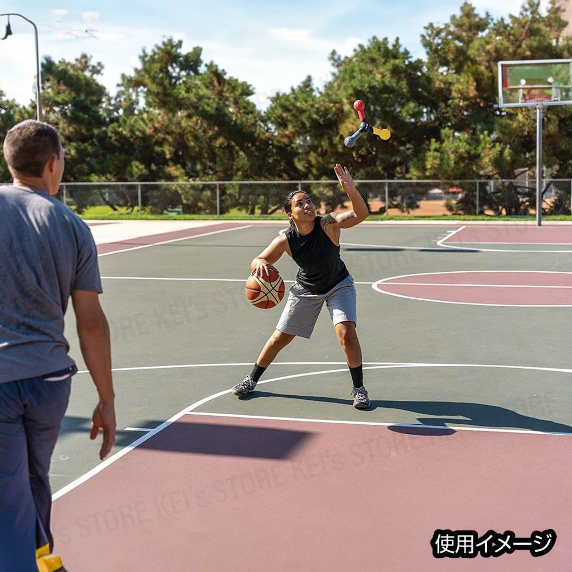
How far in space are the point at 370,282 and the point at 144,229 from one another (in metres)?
17.2

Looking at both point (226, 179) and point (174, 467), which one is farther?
point (226, 179)

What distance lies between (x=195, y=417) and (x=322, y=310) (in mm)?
5521

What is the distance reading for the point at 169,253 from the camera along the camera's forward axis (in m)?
20.6

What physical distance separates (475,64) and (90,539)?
122ft

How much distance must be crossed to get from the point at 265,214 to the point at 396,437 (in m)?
33.0

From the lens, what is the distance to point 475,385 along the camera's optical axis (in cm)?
730

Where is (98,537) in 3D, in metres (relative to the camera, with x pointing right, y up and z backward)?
(-1.00, -1.33, -4.25)

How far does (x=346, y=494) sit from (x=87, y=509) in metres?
1.51

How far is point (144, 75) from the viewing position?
4394cm

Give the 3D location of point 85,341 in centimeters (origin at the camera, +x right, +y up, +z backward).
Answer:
(-82, -23, -328)

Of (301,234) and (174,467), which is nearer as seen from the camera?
(174,467)

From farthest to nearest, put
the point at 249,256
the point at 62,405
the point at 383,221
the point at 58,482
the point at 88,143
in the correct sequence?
the point at 88,143, the point at 383,221, the point at 249,256, the point at 58,482, the point at 62,405

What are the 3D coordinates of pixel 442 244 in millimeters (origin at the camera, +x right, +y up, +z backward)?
(4376, 1148, -22359)

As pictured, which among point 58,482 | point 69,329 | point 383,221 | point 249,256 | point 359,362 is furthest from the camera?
point 383,221

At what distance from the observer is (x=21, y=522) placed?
3199 millimetres

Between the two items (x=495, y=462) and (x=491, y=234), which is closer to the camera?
(x=495, y=462)

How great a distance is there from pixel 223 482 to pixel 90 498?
80 centimetres

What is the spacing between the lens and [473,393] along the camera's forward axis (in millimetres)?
7023

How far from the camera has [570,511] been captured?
446 centimetres

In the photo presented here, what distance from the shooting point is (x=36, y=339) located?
312cm

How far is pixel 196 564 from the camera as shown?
12.8 ft

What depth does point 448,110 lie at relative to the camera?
126 ft
